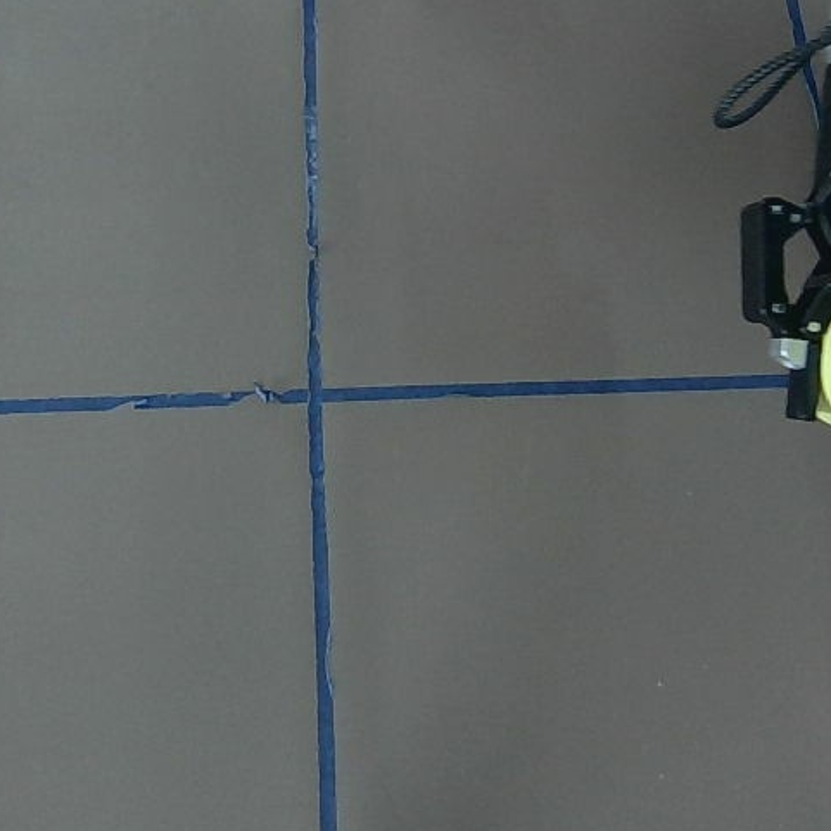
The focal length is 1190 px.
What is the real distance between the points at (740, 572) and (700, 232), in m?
0.25
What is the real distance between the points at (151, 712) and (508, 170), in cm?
45.8
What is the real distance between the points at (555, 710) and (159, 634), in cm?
25.7
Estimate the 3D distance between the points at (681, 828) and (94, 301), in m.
0.52
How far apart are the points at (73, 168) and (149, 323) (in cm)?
14.0
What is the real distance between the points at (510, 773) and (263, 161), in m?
0.46
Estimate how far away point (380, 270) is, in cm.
87.6
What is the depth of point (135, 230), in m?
0.88
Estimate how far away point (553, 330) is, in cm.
86.0
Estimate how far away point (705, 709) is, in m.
0.76
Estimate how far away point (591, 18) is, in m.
0.97
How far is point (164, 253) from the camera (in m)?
0.88
